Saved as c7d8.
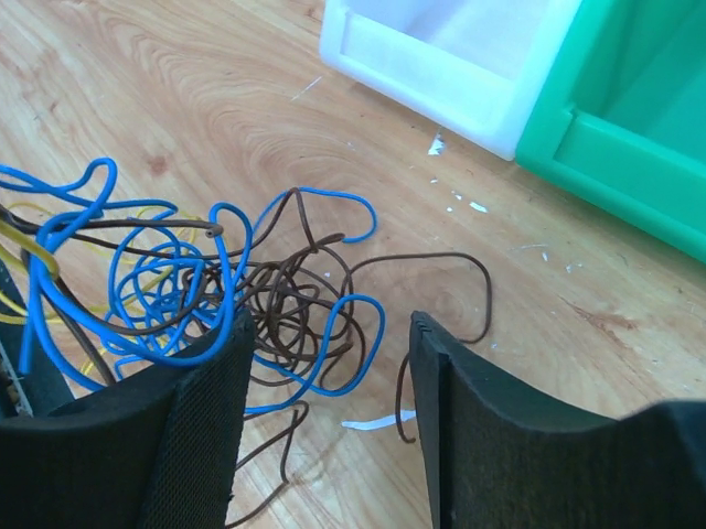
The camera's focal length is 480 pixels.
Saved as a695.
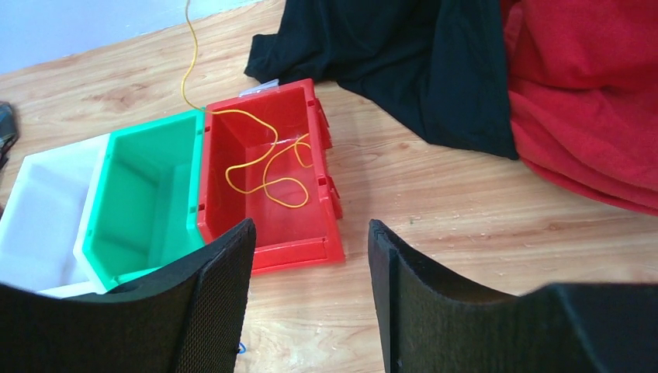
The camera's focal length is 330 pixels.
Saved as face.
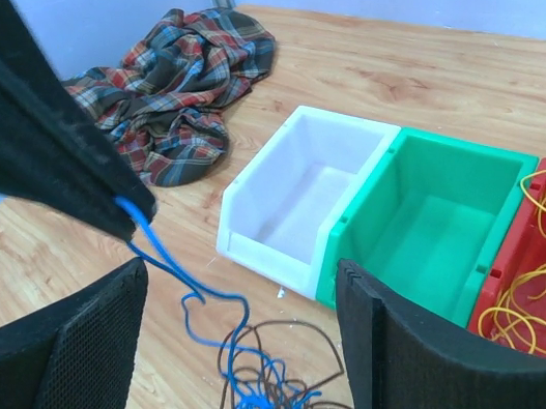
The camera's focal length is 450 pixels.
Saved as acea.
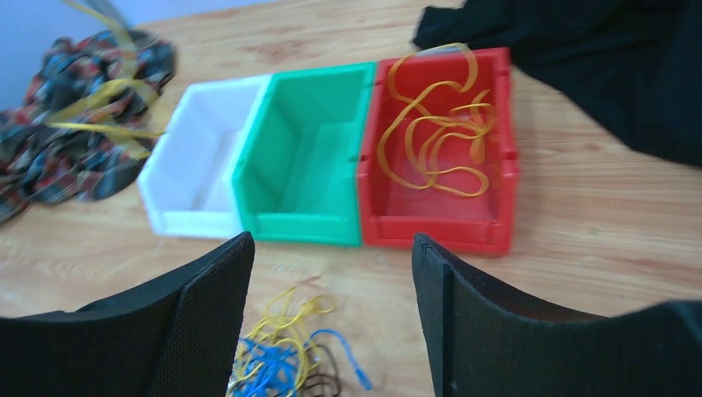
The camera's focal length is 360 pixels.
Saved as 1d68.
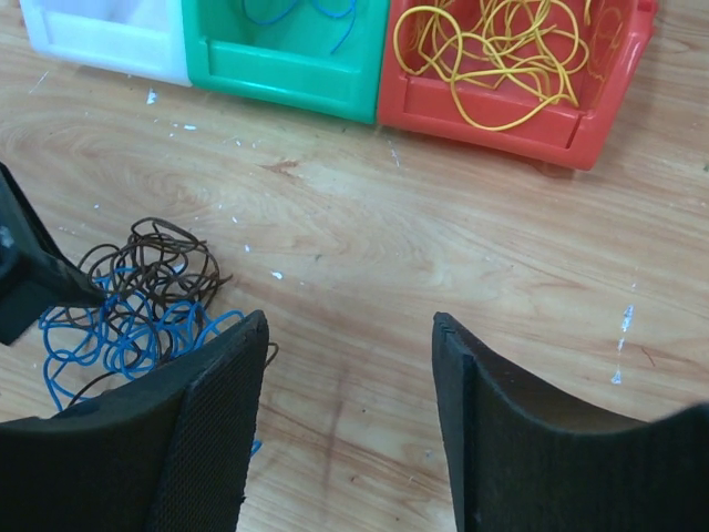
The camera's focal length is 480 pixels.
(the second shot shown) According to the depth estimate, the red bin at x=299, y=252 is 30.1 cm from the camera.
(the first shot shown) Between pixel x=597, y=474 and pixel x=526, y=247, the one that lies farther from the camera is pixel x=526, y=247.
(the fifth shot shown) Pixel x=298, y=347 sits 26.3 cm from the camera.
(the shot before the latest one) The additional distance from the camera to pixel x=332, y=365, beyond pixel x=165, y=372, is 22.1 cm.
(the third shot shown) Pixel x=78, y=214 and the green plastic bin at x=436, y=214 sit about 40.1 cm from each other.
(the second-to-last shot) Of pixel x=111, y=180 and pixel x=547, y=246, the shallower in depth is pixel x=547, y=246.
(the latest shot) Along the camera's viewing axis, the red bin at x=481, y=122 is 25.0 cm out.
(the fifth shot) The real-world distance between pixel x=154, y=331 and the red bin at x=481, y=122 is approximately 21.2 cm.
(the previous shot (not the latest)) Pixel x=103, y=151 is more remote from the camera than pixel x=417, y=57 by 17.0 cm.
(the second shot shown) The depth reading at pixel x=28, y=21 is 57.2 cm.
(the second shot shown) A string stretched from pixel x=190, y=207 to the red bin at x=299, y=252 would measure 10.8 cm.
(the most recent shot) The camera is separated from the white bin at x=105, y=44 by 30.4 cm.
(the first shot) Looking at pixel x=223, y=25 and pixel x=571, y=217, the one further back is pixel x=223, y=25.
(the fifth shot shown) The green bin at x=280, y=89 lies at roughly 27.9 cm from the camera.
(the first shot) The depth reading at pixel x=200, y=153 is 29.0 cm.
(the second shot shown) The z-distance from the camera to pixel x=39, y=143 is 53.3 cm.
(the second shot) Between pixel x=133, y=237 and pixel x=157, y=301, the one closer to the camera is pixel x=157, y=301.
